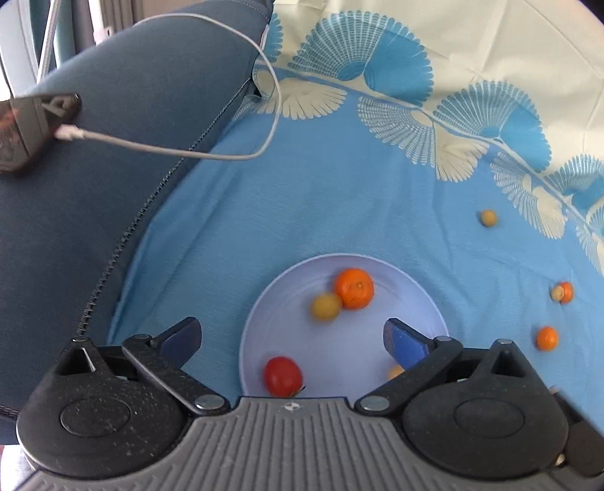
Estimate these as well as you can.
- How wide should I open the fingers to get around the speckled yellow-brown round fruit seen at (325,306) (centimetres)?
- 2.6 centimetres
- Depth reading at the blue patterned cloth?
1. 35.6 centimetres 2. 12.7 centimetres 3. 21.2 centimetres 4. 59.6 centimetres
- 1
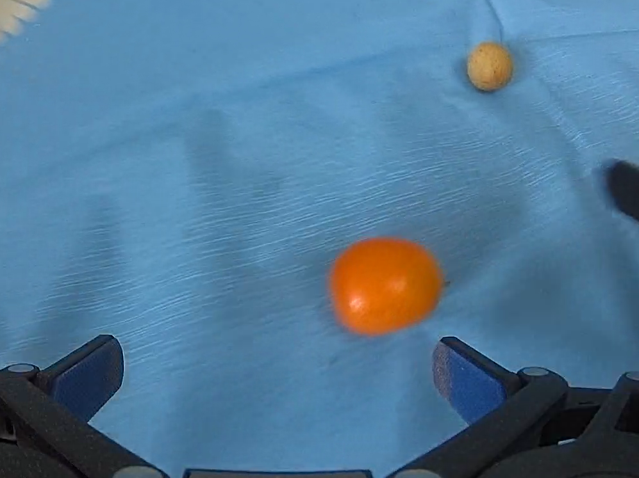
- How wide should I open the fingers to get around the orange seen at (384,284)?
1. 3.9 centimetres 2. 2.1 centimetres
- 1
- Depth reading at the orange seen at (384,284)?
1. 15.4 centimetres 2. 10.0 centimetres
- 1
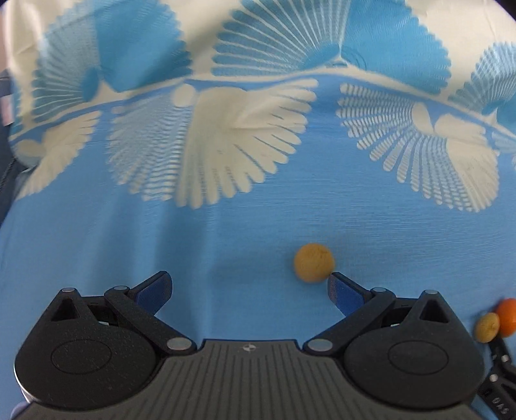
- Depth reading at the blue patterned cloth seen at (194,142)?
1. 28.8 centimetres 2. 58.4 centimetres 3. 20.2 centimetres 4. 41.0 centimetres
- 3
